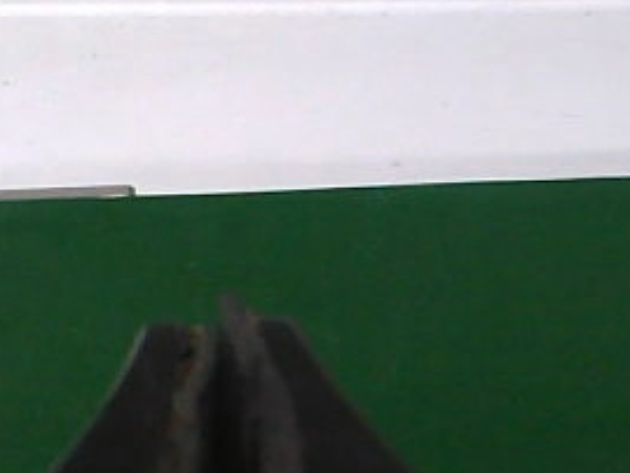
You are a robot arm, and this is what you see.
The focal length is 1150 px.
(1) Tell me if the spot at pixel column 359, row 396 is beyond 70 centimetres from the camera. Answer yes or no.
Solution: No.
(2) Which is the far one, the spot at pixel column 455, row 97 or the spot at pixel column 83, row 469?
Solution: The spot at pixel column 455, row 97.
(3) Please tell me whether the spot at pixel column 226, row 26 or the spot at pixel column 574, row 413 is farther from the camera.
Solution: The spot at pixel column 226, row 26.
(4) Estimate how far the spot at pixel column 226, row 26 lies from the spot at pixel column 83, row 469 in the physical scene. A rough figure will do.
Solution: Roughly 47 centimetres.
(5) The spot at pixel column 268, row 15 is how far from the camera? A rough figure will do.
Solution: Roughly 54 centimetres.
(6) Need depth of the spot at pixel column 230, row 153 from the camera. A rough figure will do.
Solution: Roughly 49 centimetres.
